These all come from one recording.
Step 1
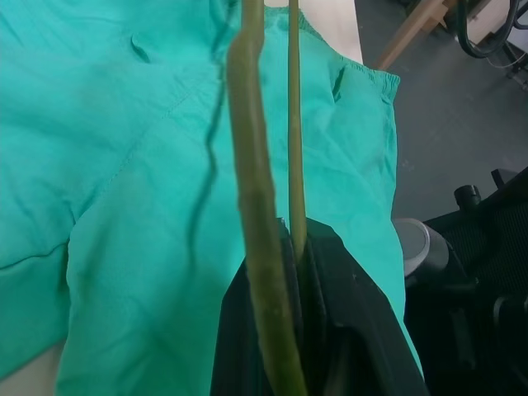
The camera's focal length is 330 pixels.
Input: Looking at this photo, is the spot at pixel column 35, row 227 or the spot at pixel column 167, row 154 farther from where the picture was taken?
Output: spot at pixel column 167, row 154
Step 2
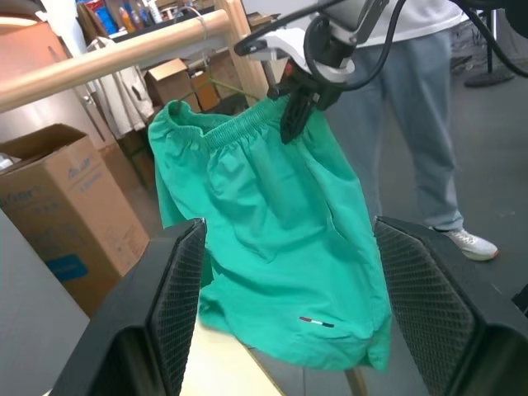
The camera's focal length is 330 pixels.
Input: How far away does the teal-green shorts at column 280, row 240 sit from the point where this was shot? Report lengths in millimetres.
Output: 435
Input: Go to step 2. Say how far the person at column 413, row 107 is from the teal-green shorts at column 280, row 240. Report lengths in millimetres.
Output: 839
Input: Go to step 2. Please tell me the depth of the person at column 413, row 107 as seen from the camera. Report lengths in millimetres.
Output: 1041
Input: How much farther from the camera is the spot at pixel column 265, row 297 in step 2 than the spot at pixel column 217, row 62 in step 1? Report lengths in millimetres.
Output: 195
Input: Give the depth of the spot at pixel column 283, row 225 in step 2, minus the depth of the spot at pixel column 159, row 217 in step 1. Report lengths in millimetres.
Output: 305
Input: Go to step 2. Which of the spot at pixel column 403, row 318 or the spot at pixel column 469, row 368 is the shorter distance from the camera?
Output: spot at pixel column 469, row 368
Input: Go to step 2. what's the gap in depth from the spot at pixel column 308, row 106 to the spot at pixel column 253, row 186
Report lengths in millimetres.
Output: 83
